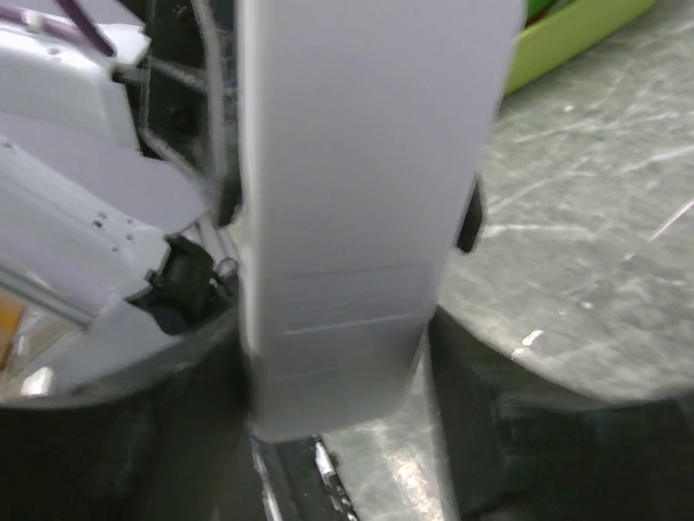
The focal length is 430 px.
(1) In this picture, how far from the camera is the point at (640,417)?
[a] 1.9 cm [b] 4.2 cm
Solution: b
(2) In this picture, how far from the camera is the point at (196,445)?
[a] 3.2 cm [b] 5.6 cm [c] 1.9 cm [d] 9.6 cm
Solution: d
(3) In this picture, how far from the camera is the point at (235,240)?
[a] 66.9 cm [b] 37.6 cm
Solution: a
(4) In this picture, how far from the camera is the point at (547,86)?
[a] 52.7 cm [b] 25.0 cm [c] 11.9 cm [d] 5.6 cm
Solution: a
